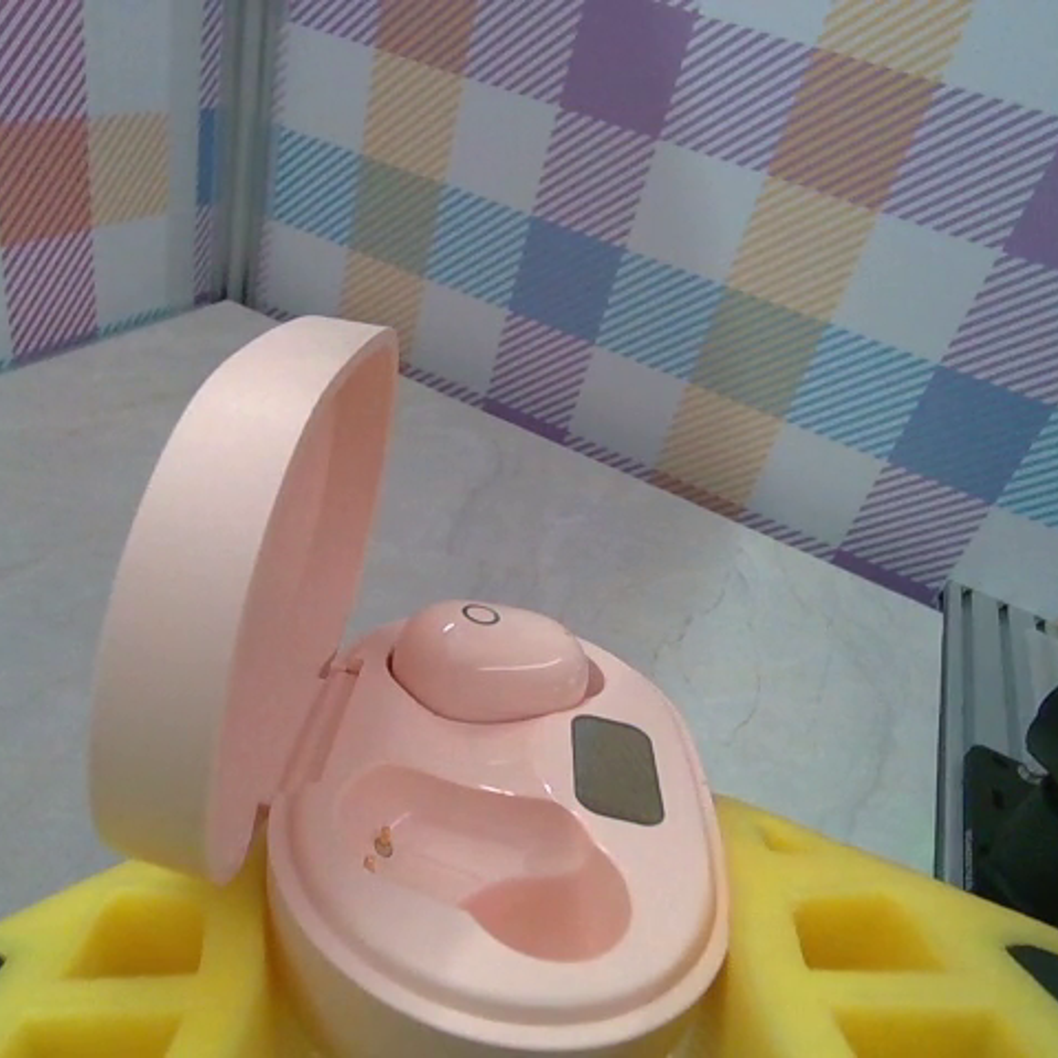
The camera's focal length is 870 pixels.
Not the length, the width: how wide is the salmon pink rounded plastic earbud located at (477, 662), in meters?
Approx. 0.021m.
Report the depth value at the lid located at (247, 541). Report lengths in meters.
Approx. 0.061m.
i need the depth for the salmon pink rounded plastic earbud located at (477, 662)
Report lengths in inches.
Approx. 3.5in.
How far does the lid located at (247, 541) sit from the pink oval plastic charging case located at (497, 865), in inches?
Approx. 1.3in.
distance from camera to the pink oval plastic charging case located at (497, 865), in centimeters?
Approx. 7.1cm.
